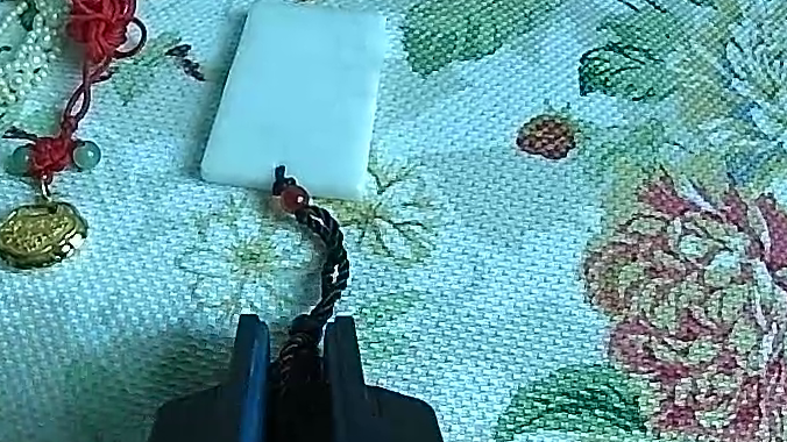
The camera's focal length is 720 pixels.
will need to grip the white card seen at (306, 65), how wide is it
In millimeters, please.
I'd estimate 35 mm.
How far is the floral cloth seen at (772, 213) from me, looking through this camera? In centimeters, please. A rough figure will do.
The floral cloth seen at (772, 213) sits about 15 cm away.
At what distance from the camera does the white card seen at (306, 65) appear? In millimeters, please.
About 171 mm.
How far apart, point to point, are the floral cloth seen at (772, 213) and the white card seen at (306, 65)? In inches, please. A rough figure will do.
Straight line: 5 in.
